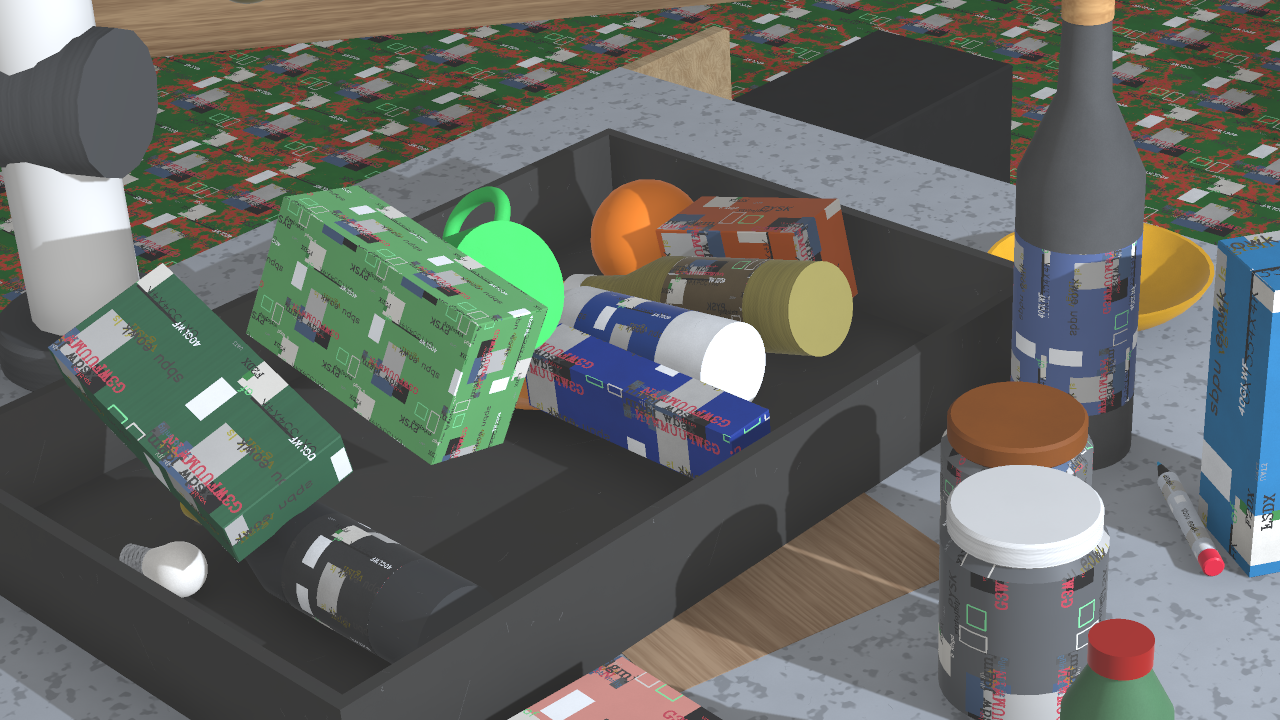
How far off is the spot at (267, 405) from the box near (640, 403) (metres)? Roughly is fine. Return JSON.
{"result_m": 0.2}
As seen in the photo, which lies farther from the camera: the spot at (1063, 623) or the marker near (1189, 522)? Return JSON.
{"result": "marker near (1189, 522)"}
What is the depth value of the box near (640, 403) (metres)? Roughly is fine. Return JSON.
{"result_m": 1.4}
